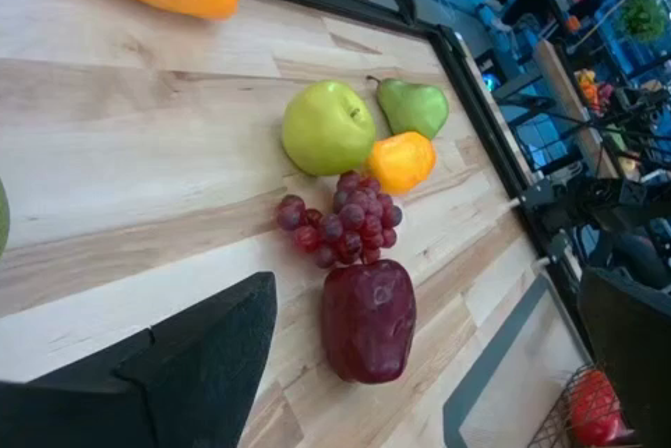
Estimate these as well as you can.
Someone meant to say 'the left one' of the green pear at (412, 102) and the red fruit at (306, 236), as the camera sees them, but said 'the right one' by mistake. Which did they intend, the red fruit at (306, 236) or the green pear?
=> The red fruit.
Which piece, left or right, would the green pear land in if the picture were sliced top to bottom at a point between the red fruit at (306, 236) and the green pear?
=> Right.
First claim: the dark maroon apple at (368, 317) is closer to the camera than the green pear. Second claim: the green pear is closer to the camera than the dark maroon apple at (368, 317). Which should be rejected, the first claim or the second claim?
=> The second claim.
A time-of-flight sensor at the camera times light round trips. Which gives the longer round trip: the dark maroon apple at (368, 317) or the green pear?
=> The green pear.
